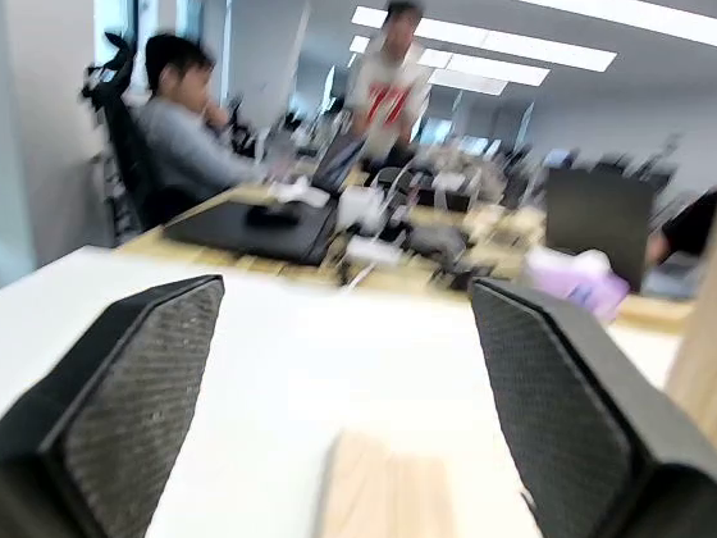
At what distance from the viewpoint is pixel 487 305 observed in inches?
3.51

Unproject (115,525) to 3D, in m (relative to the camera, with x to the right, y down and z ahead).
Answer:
(-0.037, 0.039, 0.057)

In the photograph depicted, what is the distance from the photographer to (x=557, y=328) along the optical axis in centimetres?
6.6

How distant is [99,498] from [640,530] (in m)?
0.073

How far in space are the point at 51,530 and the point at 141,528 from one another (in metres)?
0.019

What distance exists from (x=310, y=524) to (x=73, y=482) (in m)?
0.236

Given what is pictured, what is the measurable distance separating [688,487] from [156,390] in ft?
0.253

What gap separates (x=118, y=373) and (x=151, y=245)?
0.690 metres

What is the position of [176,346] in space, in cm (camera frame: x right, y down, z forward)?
(-3.5, 1.5, 7.4)

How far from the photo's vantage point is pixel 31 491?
0.045 metres

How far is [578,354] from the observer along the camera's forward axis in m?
0.061

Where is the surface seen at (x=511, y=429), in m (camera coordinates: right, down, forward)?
(0.030, 0.032, 0.077)

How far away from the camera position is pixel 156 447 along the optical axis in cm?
6.8

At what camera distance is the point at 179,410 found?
76 mm

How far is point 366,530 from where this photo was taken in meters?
0.245

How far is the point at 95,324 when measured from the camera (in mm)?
64

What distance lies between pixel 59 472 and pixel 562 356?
0.235ft

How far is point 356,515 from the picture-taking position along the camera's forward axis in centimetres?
25.5
